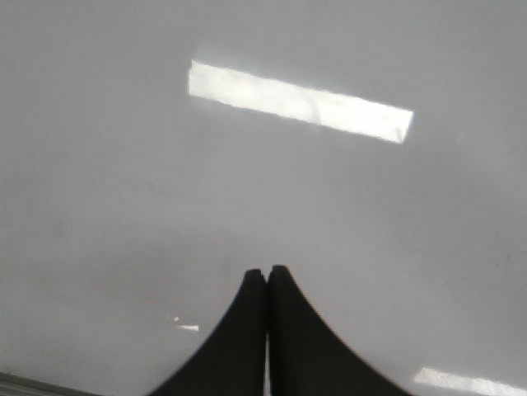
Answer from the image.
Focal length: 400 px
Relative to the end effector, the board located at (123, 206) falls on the left.
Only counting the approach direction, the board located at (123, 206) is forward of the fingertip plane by 3.0 inches.
